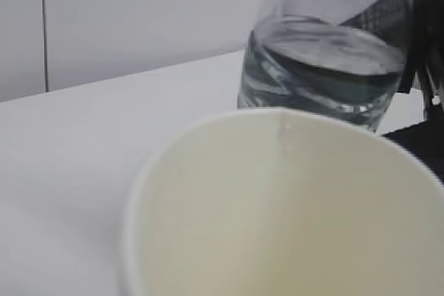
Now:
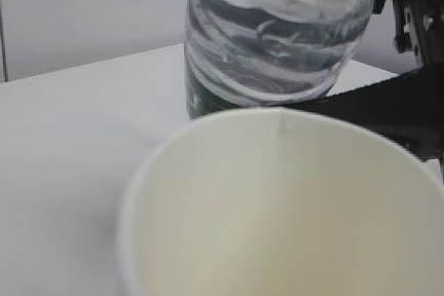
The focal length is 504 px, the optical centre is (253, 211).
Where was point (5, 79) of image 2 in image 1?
[45, 89]
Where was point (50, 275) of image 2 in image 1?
[103, 271]
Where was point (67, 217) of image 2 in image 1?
[114, 218]
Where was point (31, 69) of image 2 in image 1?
[69, 80]
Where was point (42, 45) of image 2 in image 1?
[80, 57]
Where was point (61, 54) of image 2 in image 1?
[97, 66]
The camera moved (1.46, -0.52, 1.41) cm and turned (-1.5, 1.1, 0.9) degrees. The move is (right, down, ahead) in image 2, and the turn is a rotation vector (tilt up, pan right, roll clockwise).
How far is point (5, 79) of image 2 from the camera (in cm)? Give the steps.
Match in image 1: (45, 89)
Lens distortion: small
With the camera's turn undone = (45, 89) rotated by (1.5, -1.1, -0.9) degrees = (30, 77)
Shift in x = 30 - 5 = 25 px
Pixels from centre = 30 - 253 = -223 px
Depth = (focal length * move right - pixels from centre * move ahead) / shift = (504 * 1.46 - (-223) * 1.41) / 25 = (735.84 - (-314.43)) / 25 = 1050.27 / 25 = 42.0 cm
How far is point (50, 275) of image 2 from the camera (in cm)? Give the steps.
Match in image 1: (103, 271)
Lens distortion: small
With the camera's turn undone = (103, 271) rotated by (1.5, -1.1, -0.9) degrees = (94, 260)
Shift in x = 94 - 50 = 44 px
Pixels from centre = 94 - 253 = -159 px
Depth = (focal length * move right - pixels from centre * move ahead) / shift = (504 * 1.46 - (-159) * 1.41) / 44 = (735.84 - (-224.19)) / 44 = 960.03 / 44 = 21.8 cm
